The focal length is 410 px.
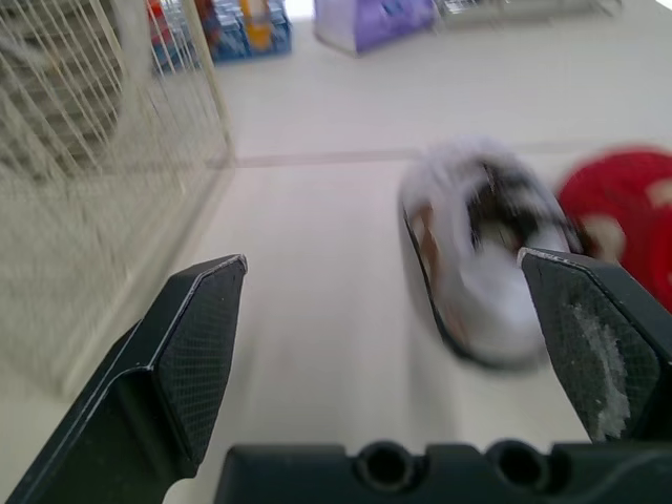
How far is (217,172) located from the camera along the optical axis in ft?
1.03

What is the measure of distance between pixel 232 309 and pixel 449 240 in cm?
11.1

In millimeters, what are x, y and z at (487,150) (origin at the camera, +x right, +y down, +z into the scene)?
(79, -52, 215)

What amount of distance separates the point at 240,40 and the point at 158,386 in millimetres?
498

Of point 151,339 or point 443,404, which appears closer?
point 151,339

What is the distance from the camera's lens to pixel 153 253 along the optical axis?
0.837 ft

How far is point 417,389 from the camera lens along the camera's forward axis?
182 mm

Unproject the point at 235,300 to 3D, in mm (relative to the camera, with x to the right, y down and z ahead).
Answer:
(-24, 12, 97)

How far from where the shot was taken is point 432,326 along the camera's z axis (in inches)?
8.04

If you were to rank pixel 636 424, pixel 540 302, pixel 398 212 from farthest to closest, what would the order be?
pixel 398 212, pixel 540 302, pixel 636 424

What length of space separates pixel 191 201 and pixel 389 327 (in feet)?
0.56

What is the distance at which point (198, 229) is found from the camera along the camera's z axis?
0.894 feet

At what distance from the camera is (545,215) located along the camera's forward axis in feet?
0.60

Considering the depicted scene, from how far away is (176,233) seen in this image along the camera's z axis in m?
0.27

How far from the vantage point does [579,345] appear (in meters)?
0.08

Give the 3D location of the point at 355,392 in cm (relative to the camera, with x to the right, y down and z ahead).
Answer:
(0.8, 6.4, 18.4)

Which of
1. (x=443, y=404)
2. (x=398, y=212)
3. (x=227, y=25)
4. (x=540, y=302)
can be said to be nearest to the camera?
(x=540, y=302)

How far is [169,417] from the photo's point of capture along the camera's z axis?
0.208ft

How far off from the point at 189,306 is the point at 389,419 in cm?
12.9

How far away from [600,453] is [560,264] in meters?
0.04

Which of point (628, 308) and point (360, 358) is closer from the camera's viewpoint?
point (628, 308)

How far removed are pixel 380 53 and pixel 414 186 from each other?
0.31 meters

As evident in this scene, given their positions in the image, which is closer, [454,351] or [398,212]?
[454,351]
